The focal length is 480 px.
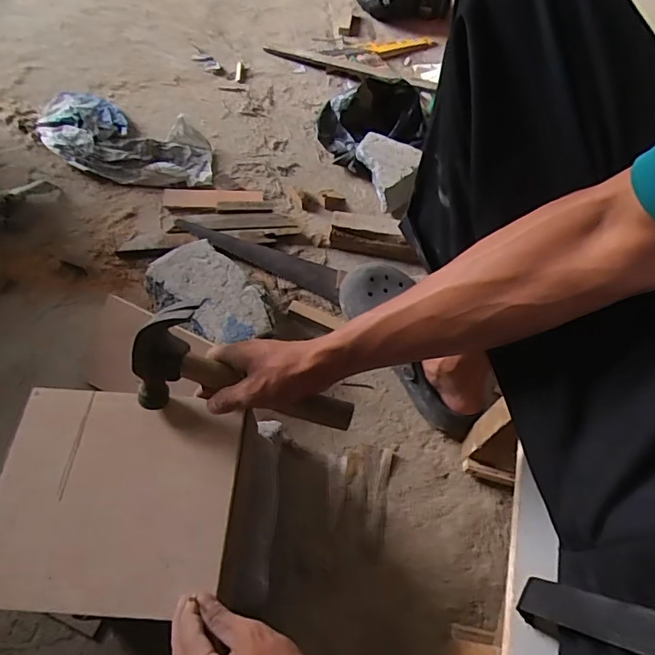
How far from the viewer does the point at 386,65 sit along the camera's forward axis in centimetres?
109.8

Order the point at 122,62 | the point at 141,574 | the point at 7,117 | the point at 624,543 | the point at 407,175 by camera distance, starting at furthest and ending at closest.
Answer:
1. the point at 122,62
2. the point at 7,117
3. the point at 407,175
4. the point at 141,574
5. the point at 624,543

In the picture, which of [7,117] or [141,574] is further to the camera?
[7,117]

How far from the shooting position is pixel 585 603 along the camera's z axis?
0.995ft

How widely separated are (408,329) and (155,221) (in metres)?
0.61

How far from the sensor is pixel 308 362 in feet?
1.37

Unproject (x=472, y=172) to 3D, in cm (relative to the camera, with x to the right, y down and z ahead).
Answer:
(12.2, -13.0, 40.8)

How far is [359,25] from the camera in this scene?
1.17m

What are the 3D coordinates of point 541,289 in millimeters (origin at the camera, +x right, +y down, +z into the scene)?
(146, -26, 330)

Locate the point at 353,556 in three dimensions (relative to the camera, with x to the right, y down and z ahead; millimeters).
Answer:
(32, 284, 600)

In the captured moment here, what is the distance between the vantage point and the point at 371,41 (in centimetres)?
114.9

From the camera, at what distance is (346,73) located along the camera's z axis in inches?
41.50

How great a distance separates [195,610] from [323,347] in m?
0.24

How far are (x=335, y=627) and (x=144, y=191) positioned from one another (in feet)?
2.46

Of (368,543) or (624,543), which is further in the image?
(368,543)

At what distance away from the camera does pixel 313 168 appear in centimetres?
92.8

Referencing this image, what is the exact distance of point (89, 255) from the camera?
806 millimetres

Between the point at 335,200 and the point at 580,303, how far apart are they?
61.0 cm

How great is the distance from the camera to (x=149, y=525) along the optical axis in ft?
1.48

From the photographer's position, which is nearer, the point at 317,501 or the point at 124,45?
the point at 317,501

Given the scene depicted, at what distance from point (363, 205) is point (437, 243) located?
1.199ft

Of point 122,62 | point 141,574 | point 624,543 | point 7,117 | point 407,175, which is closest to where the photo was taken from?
point 624,543

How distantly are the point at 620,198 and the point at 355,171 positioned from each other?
26.01 inches
